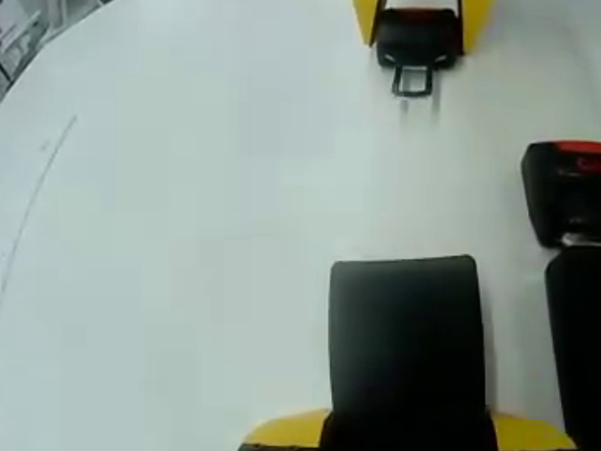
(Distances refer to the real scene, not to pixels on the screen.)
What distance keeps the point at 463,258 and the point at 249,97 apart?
0.577 ft

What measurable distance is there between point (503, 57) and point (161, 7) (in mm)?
440

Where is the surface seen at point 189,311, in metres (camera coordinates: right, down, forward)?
(-0.054, 0.039, 0.164)

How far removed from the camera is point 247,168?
0.640ft

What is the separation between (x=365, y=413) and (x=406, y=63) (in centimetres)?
18.4

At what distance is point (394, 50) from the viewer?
0.194 meters

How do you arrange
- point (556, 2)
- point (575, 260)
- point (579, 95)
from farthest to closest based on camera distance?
point (556, 2) → point (579, 95) → point (575, 260)

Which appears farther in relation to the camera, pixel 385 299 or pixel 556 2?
pixel 556 2

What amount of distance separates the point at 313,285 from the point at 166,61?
0.871ft

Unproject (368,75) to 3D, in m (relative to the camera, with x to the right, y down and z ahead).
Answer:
(0.037, -0.092, 0.209)

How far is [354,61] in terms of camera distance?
0.721 feet

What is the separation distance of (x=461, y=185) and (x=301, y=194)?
75 mm

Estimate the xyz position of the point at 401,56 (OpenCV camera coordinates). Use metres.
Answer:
(0.054, -0.100, 0.193)

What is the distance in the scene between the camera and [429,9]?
19.5 cm

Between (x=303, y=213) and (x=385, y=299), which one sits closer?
(x=385, y=299)

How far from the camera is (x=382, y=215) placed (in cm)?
15.8

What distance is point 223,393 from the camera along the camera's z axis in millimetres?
141

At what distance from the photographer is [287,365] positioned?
0.454 feet

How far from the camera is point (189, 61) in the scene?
28.4 cm

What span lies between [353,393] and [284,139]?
0.462 feet

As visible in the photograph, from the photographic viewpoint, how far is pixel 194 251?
0.588ft

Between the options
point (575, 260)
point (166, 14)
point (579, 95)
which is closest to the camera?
point (575, 260)
